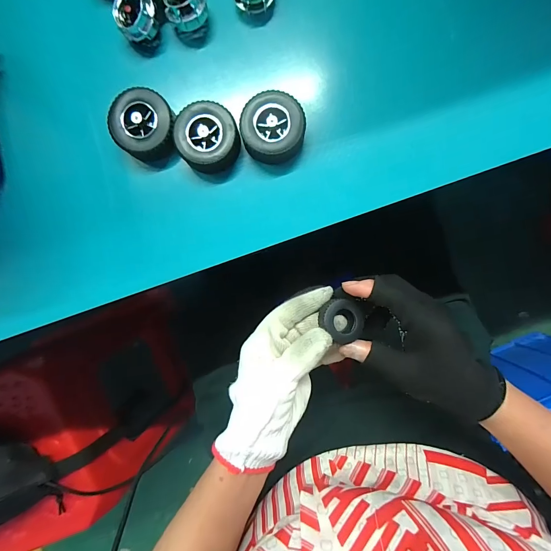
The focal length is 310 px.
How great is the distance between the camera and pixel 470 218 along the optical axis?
96.7cm

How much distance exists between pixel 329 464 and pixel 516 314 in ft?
3.17

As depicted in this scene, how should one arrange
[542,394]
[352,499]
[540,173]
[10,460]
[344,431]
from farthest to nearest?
[540,173] → [542,394] → [10,460] → [344,431] → [352,499]

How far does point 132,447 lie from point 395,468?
0.50m

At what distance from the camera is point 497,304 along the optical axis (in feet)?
3.19

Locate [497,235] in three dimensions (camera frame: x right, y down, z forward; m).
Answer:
(0.681, -0.124, 0.945)

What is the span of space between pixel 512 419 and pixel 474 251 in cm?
90.0

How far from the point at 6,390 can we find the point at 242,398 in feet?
1.40

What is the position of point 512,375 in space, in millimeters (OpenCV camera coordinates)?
(593, 251, 770)

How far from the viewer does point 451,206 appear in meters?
0.98

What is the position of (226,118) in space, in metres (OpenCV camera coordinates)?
(-0.029, -0.091, 0.179)

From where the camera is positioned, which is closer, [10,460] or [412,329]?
[412,329]

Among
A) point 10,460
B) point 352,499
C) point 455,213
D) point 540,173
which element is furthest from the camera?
point 455,213

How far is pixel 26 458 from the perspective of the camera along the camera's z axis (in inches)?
17.20

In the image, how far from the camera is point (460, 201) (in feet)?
3.18

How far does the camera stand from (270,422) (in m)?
0.24

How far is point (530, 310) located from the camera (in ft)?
3.05

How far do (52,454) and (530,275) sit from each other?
3.963 feet

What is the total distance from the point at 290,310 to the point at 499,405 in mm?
173

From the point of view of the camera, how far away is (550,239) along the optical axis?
861 millimetres

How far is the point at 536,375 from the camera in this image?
736 millimetres

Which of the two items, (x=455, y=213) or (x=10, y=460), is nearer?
(x=10, y=460)
